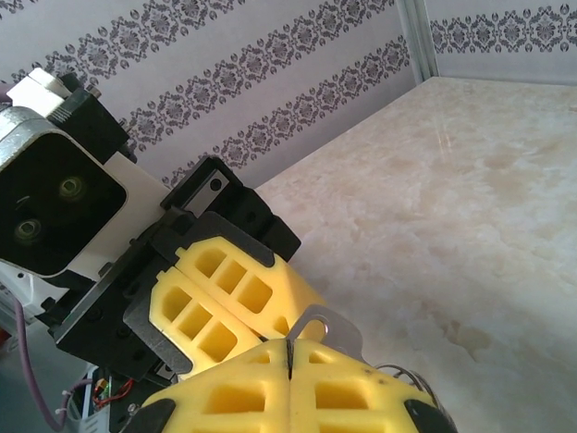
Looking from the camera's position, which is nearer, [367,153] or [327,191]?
[327,191]

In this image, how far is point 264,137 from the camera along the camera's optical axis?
0.777 m

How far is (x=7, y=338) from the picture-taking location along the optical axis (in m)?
0.606

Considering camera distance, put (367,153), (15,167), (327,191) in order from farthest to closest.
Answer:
(367,153) → (327,191) → (15,167)

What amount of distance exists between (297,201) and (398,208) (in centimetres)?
19.4

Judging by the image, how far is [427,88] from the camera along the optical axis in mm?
779

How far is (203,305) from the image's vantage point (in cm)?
12.3

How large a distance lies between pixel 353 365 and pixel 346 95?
807 millimetres

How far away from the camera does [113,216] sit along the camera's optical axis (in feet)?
0.449

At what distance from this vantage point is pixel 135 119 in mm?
670

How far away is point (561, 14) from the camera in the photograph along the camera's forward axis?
552mm

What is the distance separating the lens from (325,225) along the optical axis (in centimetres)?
55.0

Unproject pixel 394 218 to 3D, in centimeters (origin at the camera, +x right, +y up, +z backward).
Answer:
(14.4, -0.3, -49.3)

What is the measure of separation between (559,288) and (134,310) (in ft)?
1.167

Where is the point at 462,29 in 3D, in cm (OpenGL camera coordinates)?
(34.6, 37.2, -71.9)

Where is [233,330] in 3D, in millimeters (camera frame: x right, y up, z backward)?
(-18, -36, -116)

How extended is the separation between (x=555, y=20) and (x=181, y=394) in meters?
0.741

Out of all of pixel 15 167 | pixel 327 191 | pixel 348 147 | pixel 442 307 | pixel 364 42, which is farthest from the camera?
pixel 364 42

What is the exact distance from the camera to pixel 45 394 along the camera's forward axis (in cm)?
51.7

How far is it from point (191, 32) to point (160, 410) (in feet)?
2.337

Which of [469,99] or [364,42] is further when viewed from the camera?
[364,42]

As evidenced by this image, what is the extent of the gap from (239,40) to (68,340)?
2.196 ft

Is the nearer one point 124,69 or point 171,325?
point 171,325
